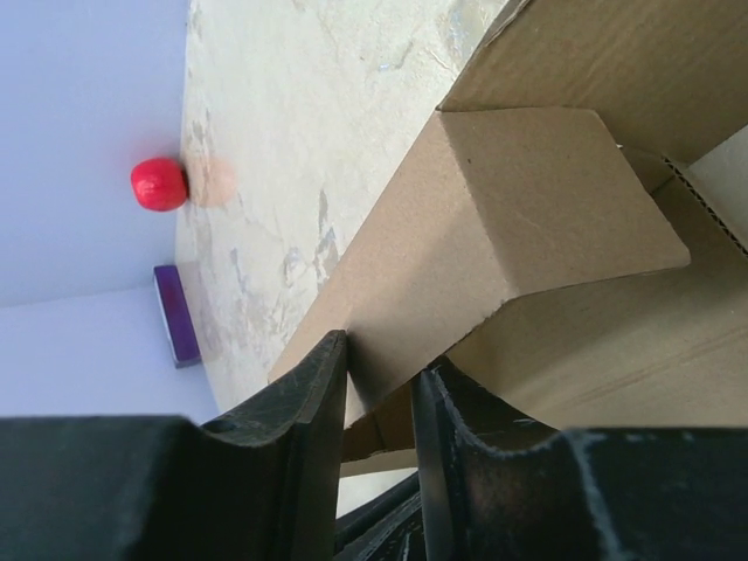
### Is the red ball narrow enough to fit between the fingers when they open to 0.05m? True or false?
false

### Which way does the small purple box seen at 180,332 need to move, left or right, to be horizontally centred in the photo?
right

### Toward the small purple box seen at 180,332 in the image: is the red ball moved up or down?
down

